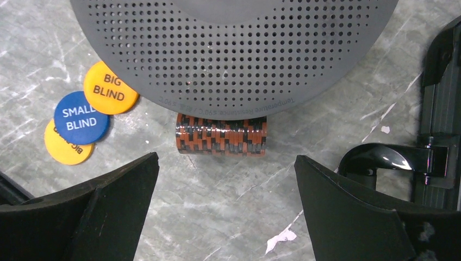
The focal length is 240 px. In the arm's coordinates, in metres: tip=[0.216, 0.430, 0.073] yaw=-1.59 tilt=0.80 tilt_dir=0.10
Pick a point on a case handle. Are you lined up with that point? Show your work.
Case handle: pixel (380, 157)
Going straight down, the gripper lands at: (231, 152)
Gap right in the picture ≈ 0.110 m
Gap up in the picture ≈ -0.005 m
Picture right, in the arm's axes = (cos(yaw), sin(yaw)) = (cos(-1.59), sin(-1.59)) = (-0.019, -1.000)
Picture up, in the arm's axes = (-sin(yaw), cos(yaw)) = (1.000, -0.019)
Move = gap right · picture right + gap up · picture up = 0.110 · (-0.019, -1.000) + (-0.005) · (1.000, -0.019) = (-0.007, -0.110) m
New position = tip + move = (0.216, 0.430) + (-0.007, -0.110) = (0.209, 0.320) m
Length of the move = √((-0.007)² + (-0.110)²) = 0.110 m
Lined up (within 0.02 m)? 0.110 ≥ 0.02, so no
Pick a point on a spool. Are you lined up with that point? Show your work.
Spool: pixel (234, 49)
Going straight down, the gripper lands at: (231, 152)
Gap right in the picture ≈ 0.006 m
Gap up in the picture ≈ 0.065 m
Picture right, in the arm's axes = (cos(yaw), sin(yaw)) = (cos(-1.59), sin(-1.59)) = (-0.019, -1.000)
Picture up, in the arm's axes = (-sin(yaw), cos(yaw)) = (1.000, -0.019)
Move = gap right · picture right + gap up · picture up = 0.006 · (-0.019, -1.000) + 0.065 · (1.000, -0.019) = (0.065, -0.007) m
New position = tip + move = (0.216, 0.430) + (0.065, -0.007) = (0.281, 0.423) m
Length of the move = √(0.065² + (-0.007)²) = 0.065 m
Lined up (within 0.02 m)? 0.065 ≥ 0.02, so no
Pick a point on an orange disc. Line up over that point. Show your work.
Orange disc: pixel (108, 88)
Going straight down, the gripper lands at: (231, 152)
Gap right in the picture ≈ -0.113 m
Gap up in the picture ≈ 0.050 m
Picture right, in the arm's axes = (cos(yaw), sin(yaw)) = (cos(-1.59), sin(-1.59)) = (-0.019, -1.000)
Picture up, in the arm's axes = (-sin(yaw), cos(yaw)) = (1.000, -0.019)
Move = gap right · picture right + gap up · picture up = -0.113 · (-0.019, -1.000) + 0.050 · (1.000, -0.019) = (0.052, 0.112) m
New position = tip + move = (0.216, 0.430) + (0.052, 0.112) = (0.268, 0.542) m
Length of the move = √(0.052² + 0.112²) = 0.123 m
Already lined up (within 0.02 m)? 0.123 ≥ 0.02, so no
